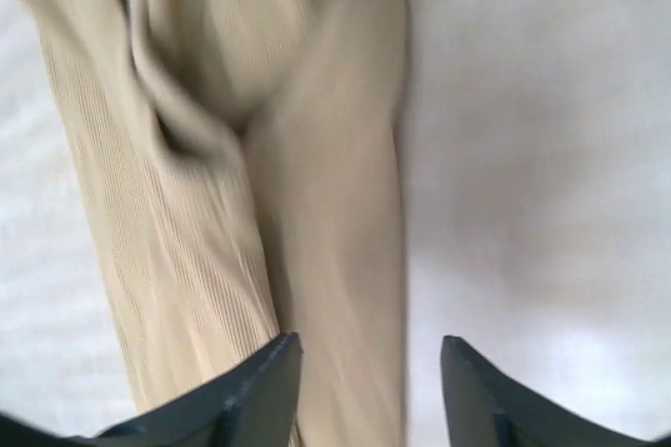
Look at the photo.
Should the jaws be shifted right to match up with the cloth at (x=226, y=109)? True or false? False
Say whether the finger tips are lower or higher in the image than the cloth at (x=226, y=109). Lower
